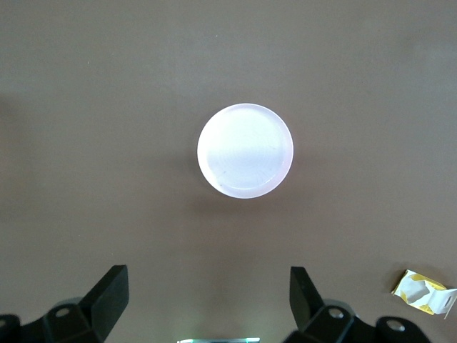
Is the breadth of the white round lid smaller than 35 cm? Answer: yep
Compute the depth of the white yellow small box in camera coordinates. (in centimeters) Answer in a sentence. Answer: The white yellow small box sits 61.4 cm from the camera.
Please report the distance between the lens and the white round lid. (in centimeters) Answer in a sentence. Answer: The camera is separated from the white round lid by 54.6 cm.
